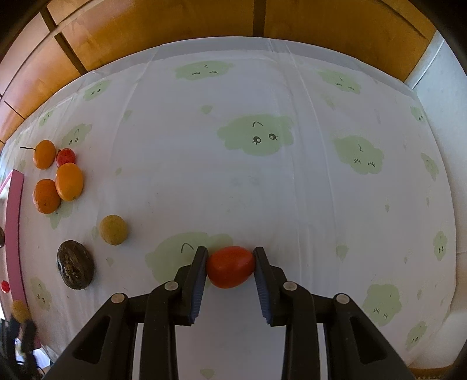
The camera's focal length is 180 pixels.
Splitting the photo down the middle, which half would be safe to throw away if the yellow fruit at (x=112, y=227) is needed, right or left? right
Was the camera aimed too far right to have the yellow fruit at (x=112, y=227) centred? yes
